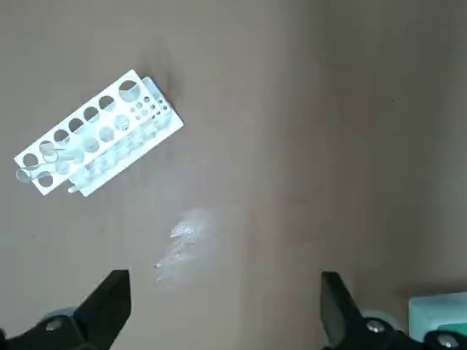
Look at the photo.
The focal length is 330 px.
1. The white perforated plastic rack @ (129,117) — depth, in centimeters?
47.2 cm.
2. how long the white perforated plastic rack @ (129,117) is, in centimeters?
23.6 cm.
